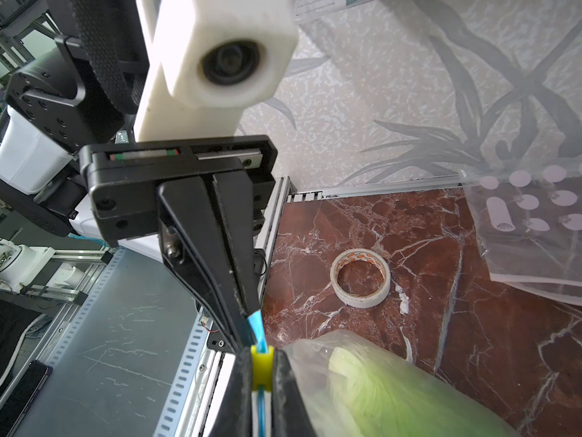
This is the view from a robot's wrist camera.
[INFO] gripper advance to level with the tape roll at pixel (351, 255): 307 mm.
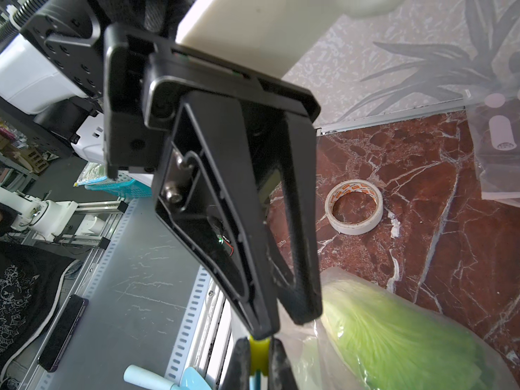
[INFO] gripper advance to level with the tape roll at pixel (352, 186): 348 mm.
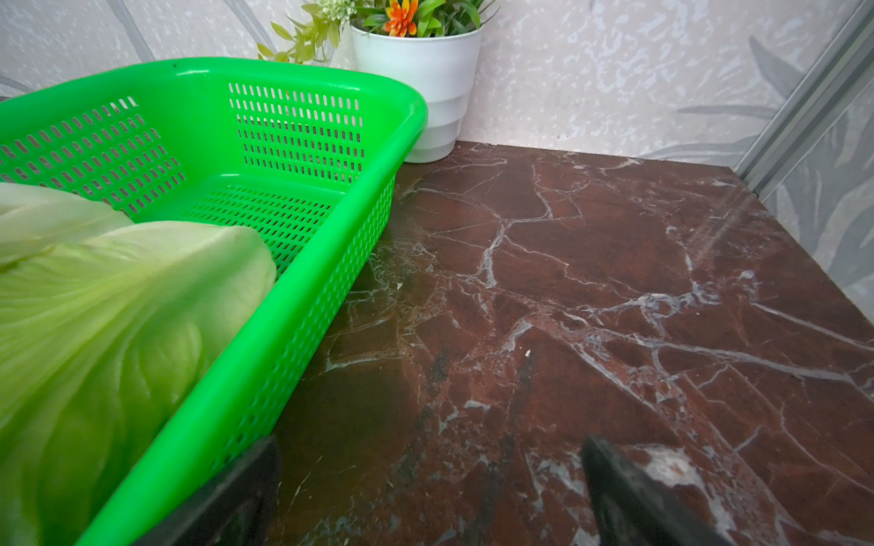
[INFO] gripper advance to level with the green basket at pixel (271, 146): 255 mm.
